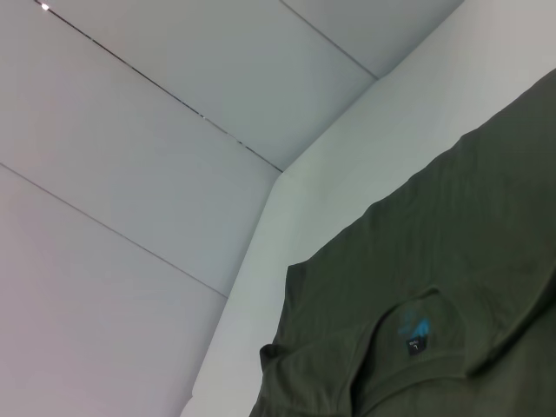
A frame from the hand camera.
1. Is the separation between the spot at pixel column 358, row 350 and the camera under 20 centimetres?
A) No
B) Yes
A
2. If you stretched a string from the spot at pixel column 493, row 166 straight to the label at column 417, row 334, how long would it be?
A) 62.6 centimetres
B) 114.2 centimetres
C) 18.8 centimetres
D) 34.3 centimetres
C
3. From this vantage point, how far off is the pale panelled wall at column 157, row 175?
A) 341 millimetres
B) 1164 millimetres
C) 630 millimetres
B
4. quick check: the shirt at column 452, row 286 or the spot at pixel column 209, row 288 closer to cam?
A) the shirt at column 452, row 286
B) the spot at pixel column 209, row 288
A
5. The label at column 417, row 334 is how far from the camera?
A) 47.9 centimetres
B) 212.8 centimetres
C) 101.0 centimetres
A
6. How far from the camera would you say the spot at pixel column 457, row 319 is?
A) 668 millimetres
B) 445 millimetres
B
